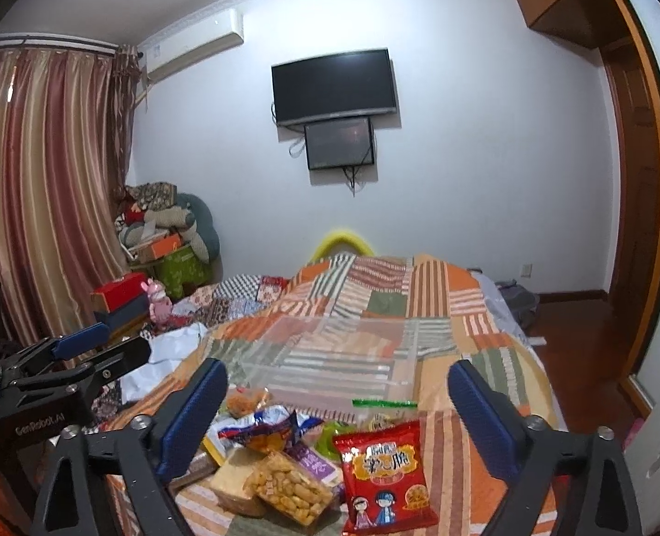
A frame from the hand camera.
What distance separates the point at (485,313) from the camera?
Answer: 0.67 meters.
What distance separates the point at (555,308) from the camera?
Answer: 1.57 meters.
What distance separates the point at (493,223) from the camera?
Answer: 1.59 meters.
